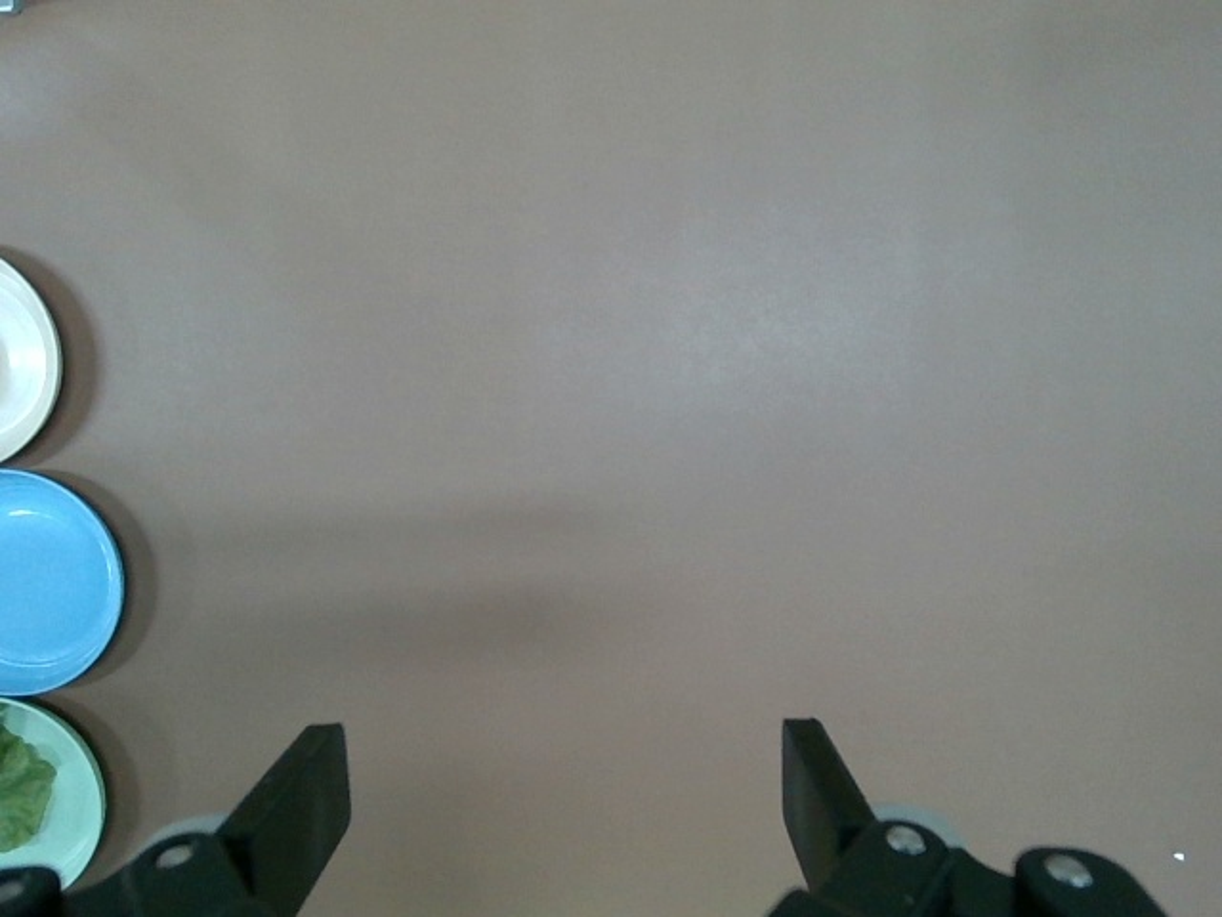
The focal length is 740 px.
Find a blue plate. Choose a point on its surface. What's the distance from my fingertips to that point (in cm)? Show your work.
Where the fingertips would meet: at (566, 730), depth ≈ 16.4 cm
Blue plate: at (62, 568), depth ≈ 64.7 cm
Ahead = object depth - fingertip depth = 64.7 - 16.4 = 48.3 cm
Right of the fingertips ≈ -47.9 cm
Down from the fingertips ≈ 3.5 cm
Total distance = sqrt(ahead^2 + right^2 + down^2) = sqrt(48.3^2 + (-47.9)^2 + 3.5^2) = 68.1 cm
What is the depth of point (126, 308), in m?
0.633
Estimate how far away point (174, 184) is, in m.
0.624
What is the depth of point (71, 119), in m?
0.622
